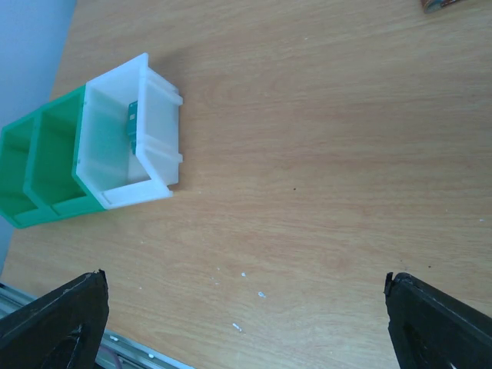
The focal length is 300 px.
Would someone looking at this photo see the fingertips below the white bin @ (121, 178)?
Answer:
yes
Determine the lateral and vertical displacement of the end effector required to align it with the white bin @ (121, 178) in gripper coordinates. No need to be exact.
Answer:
19 cm left; 12 cm down
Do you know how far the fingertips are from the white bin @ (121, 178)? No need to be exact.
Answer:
40 cm
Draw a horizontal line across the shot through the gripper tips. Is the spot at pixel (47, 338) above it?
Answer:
no
